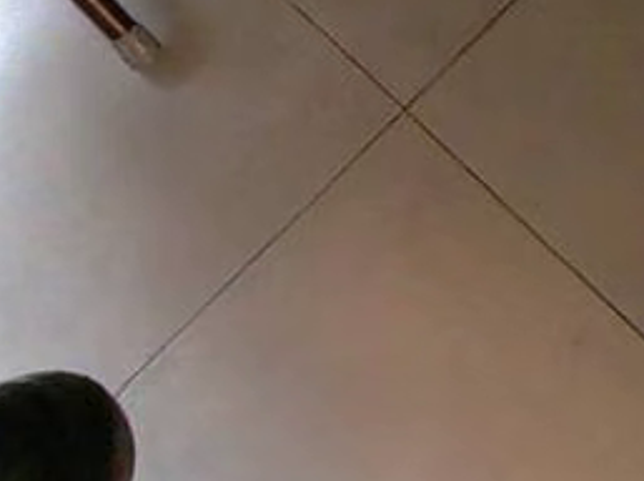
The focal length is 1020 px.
the spot at pixel (427, 301) distance to camera (inches):
25.2
camera depth of the spot at pixel (497, 477) (inches):
24.0
nearer the camera, the spot at pixel (73, 477) or the spot at pixel (372, 464):
spot at pixel (73, 477)
point-to-point distance the spot at pixel (372, 464)–the spot at pixel (359, 464) (inches):
0.3
the spot at pixel (364, 346) / the spot at pixel (73, 477) distance (inches):
21.9
